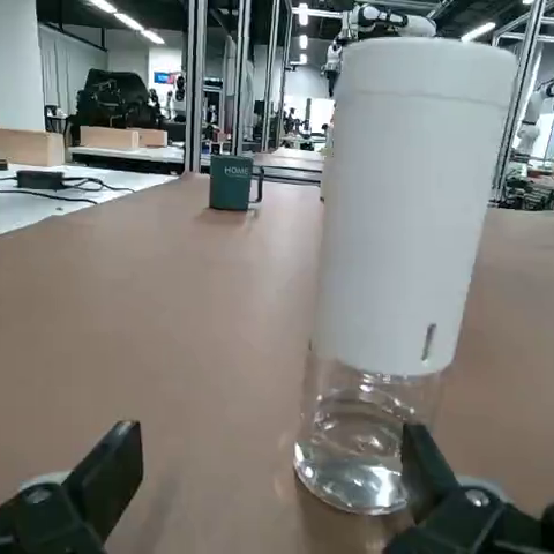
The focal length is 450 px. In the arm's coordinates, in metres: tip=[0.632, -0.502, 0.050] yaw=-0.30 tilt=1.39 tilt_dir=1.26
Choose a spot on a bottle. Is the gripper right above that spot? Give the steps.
Bottle: at (418, 129)
Spot straight below the gripper: (265, 548)
Offset right in the image ≈ 0.038 m
Offset up in the image ≈ 0.022 m
Image right, in the arm's axes = (cos(yaw), sin(yaw)) = (cos(-0.30), sin(-0.30)) = (0.955, -0.296)
Image up, in the arm's axes = (-sin(yaw), cos(yaw)) = (0.296, 0.955)
Move = offset right * image right + offset up * image up = 0.038 * (0.955, -0.296) + 0.022 * (0.296, 0.955) = (0.043, 0.010) m
Goal = tip + move = (0.632, -0.502) + (0.043, 0.010) = (0.675, -0.492) m
Length of the move = sqrt(0.043^2 + 0.010^2) = 0.044 m
Lined up (within 0.02 m)? 0.044 >= 0.02, so no
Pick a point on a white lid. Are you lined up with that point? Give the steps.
White lid: at (403, 66)
Spot straight below the gripper: (265, 548)
Offset right in the image ≈ 0.031 m
Offset up in the image ≈ 0.022 m
Image right, in the arm's axes = (cos(yaw), sin(yaw)) = (cos(-0.30), sin(-0.30)) = (0.955, -0.296)
Image up, in the arm's axes = (-sin(yaw), cos(yaw)) = (0.296, 0.955)
Move = offset right * image right + offset up * image up = 0.031 * (0.955, -0.296) + 0.022 * (0.296, 0.955) = (0.036, 0.012) m
Goal = tip + move = (0.632, -0.502) + (0.036, 0.012) = (0.668, -0.490) m
Length of the move = sqrt(0.036^2 + 0.012^2) = 0.038 m
Lined up (within 0.02 m)? 0.038 >= 0.02, so no
